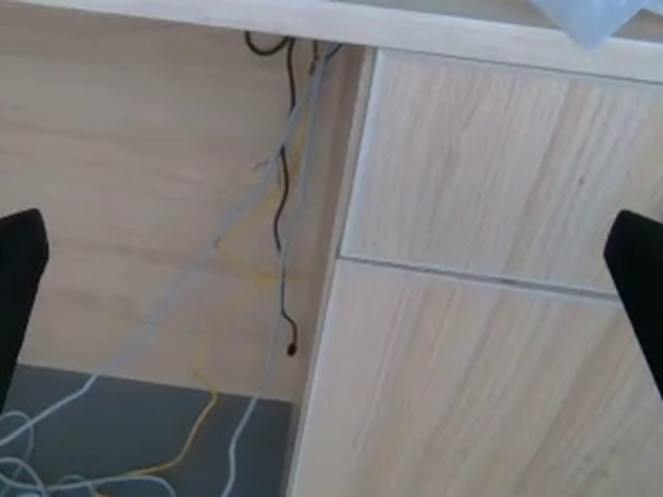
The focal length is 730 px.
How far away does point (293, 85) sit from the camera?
0.820 metres

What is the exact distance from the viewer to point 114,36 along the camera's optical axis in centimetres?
81.4

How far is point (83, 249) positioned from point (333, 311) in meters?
0.724

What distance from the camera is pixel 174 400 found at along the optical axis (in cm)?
118.1

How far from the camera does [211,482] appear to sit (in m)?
1.097

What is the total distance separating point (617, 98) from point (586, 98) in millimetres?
12

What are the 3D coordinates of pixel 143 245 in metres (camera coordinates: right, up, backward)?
(-0.268, 0.004, -1.015)

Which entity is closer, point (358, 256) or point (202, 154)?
point (358, 256)

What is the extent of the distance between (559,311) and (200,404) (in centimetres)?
89.0

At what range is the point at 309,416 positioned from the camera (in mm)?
468

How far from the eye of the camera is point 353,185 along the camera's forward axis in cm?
34.7

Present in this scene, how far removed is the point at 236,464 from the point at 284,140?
1.769ft

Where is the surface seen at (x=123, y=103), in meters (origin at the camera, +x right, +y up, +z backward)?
(-0.253, 0.176, -0.867)

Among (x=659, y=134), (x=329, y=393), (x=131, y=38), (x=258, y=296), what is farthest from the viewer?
(x=258, y=296)

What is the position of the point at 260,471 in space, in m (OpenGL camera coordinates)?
(-0.112, -0.347, -1.118)

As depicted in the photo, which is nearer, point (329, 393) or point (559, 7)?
point (559, 7)

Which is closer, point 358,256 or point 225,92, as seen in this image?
point 358,256

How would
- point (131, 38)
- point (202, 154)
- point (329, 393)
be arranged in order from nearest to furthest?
point (329, 393), point (131, 38), point (202, 154)

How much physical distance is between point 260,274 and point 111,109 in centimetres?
30.7

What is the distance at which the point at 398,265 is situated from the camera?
1.219 feet

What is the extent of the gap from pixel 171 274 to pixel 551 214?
78.1cm

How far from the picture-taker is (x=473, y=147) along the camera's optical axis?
1.055ft

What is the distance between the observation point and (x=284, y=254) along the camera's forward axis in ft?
3.245
